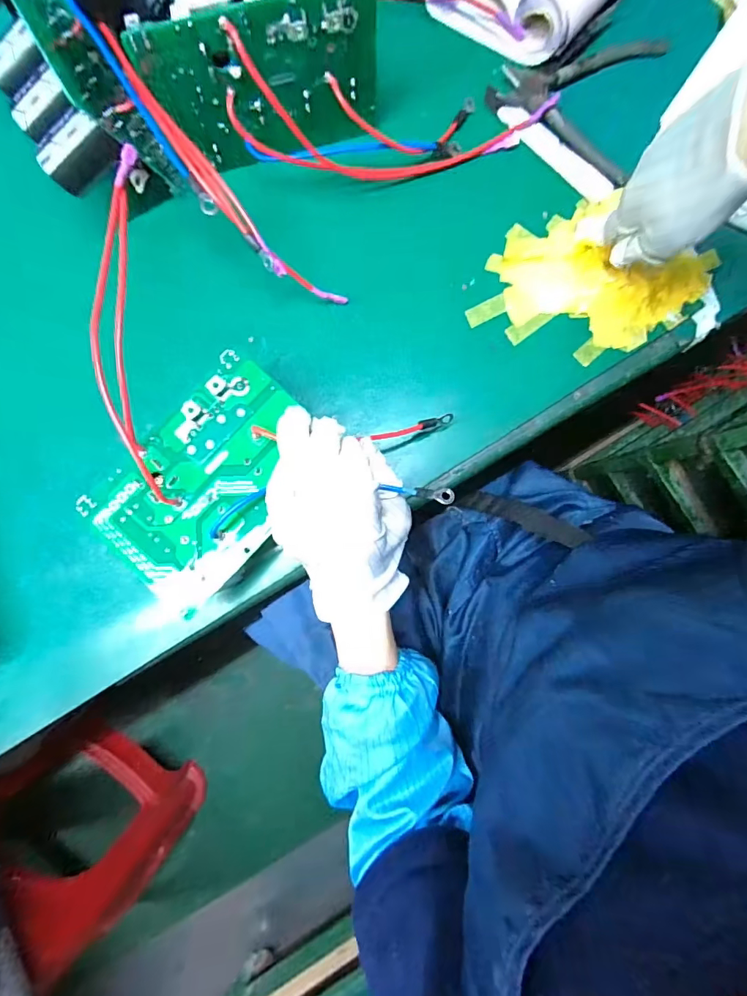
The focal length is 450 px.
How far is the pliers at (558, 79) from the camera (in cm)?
37.0
